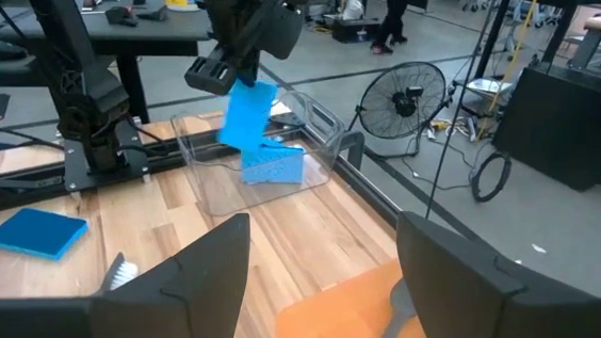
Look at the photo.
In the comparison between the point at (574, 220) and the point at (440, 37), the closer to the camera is the point at (574, 220).
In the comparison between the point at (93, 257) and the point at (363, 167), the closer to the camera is the point at (93, 257).
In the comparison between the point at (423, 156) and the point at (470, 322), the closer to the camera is the point at (470, 322).
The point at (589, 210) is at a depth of 6 feet.
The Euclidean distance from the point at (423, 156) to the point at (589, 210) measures 3 feet.
